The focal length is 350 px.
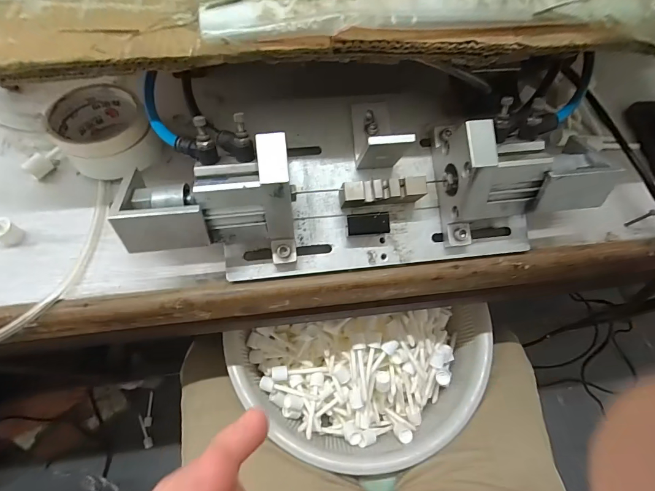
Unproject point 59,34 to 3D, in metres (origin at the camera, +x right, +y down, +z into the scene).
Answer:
(-0.182, -0.144, 0.236)

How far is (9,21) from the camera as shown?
0.240m

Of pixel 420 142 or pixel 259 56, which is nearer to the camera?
pixel 259 56

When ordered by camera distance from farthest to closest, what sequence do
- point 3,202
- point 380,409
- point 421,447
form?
point 380,409
point 421,447
point 3,202

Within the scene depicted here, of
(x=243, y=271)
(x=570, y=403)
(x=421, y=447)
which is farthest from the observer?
(x=570, y=403)

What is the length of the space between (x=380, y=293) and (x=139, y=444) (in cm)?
87.5

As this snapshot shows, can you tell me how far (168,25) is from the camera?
237 millimetres

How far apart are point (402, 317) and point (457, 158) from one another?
0.258 metres

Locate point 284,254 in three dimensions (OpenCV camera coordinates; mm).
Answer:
(-36, 7, 290)

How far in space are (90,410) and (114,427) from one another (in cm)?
7.0

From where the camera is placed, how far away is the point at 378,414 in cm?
49.5

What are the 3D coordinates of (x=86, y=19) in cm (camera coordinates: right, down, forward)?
(-16.8, -15.7, 24.2)

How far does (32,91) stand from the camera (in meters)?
0.394

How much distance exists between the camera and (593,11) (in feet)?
0.783

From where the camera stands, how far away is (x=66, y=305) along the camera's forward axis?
292 mm

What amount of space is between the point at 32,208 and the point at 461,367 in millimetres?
544

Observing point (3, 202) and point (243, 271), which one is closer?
point (243, 271)

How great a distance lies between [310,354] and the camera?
48.0cm

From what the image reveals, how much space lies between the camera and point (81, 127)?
0.361 metres

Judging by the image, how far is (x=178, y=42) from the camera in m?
0.232

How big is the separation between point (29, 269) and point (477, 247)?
0.406 m

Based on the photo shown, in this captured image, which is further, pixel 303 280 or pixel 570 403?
pixel 570 403
